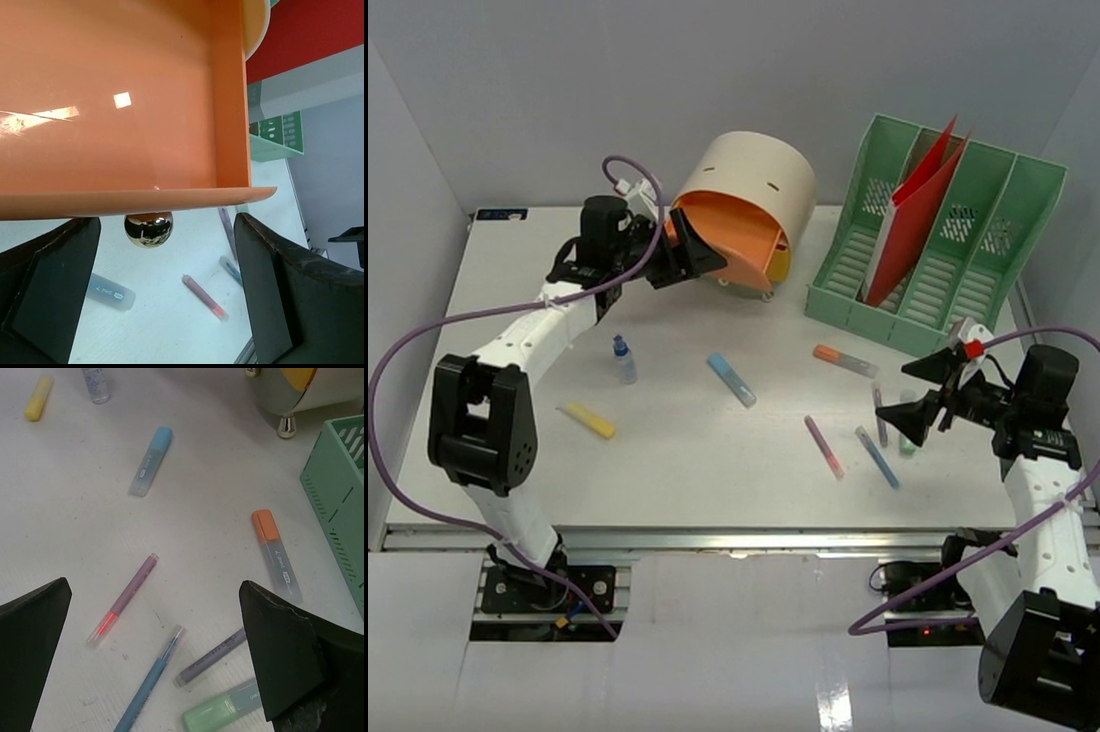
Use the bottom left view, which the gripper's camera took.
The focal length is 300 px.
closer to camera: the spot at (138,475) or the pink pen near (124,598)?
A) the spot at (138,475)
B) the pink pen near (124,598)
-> B)
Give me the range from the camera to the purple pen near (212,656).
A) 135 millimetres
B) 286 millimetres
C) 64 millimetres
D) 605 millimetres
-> B)
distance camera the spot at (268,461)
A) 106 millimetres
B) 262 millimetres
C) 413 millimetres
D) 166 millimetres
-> C)
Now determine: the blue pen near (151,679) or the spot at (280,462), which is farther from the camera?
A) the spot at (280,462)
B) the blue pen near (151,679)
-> A)
